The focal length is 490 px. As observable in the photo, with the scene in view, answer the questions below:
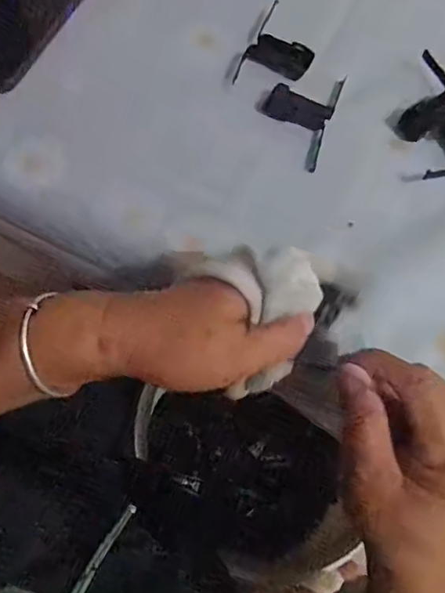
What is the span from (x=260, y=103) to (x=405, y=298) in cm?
17.6

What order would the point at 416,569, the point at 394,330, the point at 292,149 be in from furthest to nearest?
1. the point at 292,149
2. the point at 394,330
3. the point at 416,569

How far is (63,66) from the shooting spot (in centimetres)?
38.4

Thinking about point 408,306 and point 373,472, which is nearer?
point 373,472

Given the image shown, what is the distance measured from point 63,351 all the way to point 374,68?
0.319 metres

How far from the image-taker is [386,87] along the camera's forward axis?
15.30 inches

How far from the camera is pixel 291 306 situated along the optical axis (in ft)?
0.772

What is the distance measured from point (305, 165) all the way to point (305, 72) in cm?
8.1

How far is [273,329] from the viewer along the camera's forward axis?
24.2cm

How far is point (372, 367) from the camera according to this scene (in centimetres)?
25.0

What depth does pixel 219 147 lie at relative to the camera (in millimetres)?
370

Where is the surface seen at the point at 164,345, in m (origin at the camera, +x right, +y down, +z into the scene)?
(-0.029, 0.024, 0.234)

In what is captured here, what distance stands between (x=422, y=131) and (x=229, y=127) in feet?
0.453

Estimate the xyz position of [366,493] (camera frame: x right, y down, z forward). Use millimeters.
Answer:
(68, 95, 242)

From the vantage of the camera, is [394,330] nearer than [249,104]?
Yes

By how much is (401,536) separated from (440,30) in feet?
1.225

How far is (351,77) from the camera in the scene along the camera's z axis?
391 mm

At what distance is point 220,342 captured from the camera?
0.762 ft

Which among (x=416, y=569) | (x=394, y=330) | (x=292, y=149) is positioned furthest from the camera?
(x=292, y=149)

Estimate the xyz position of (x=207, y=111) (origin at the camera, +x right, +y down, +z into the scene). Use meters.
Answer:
(-0.013, -0.139, 0.378)

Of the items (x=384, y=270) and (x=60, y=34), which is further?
(x=60, y=34)

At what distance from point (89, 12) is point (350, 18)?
21.1 centimetres

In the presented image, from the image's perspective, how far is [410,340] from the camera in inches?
13.05
